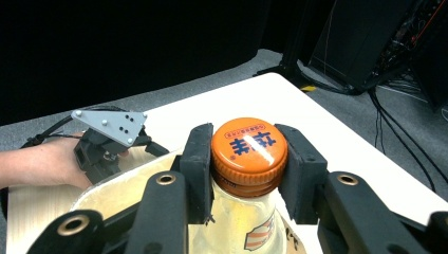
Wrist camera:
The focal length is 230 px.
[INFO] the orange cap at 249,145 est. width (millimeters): 26
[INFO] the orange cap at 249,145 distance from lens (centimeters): 8.3
